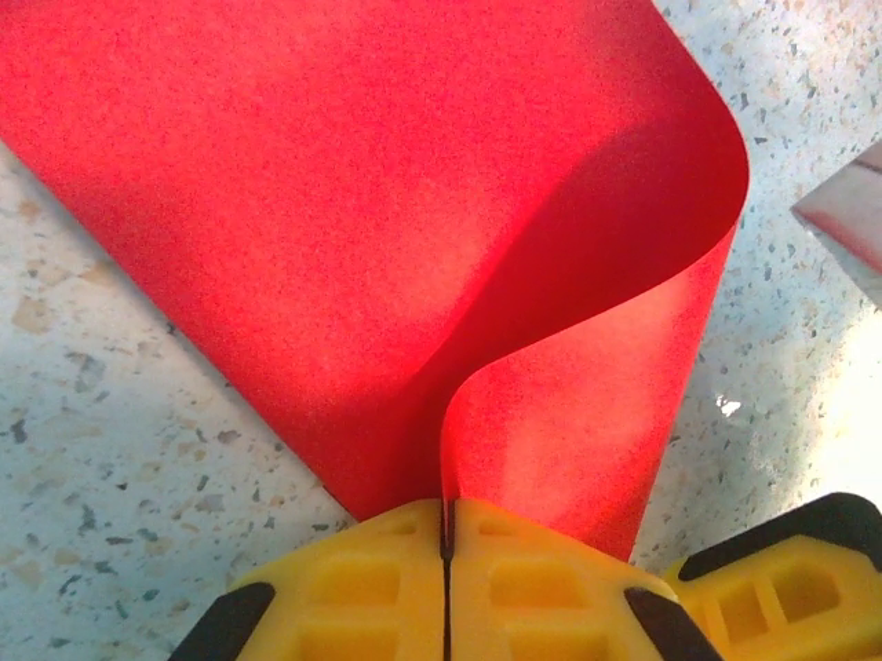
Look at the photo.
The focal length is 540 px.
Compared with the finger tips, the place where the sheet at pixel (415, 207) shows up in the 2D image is higher.
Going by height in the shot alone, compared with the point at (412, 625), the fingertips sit higher.
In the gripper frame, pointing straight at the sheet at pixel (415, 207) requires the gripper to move up.
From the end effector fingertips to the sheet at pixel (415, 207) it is 5.4 cm.
